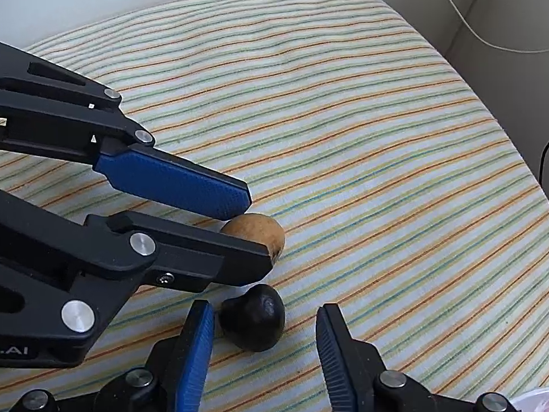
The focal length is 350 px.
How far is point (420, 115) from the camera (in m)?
0.18
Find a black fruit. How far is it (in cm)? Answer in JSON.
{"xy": [250, 320], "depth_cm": 11.5}
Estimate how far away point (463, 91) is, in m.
0.20
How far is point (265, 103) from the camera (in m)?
0.17
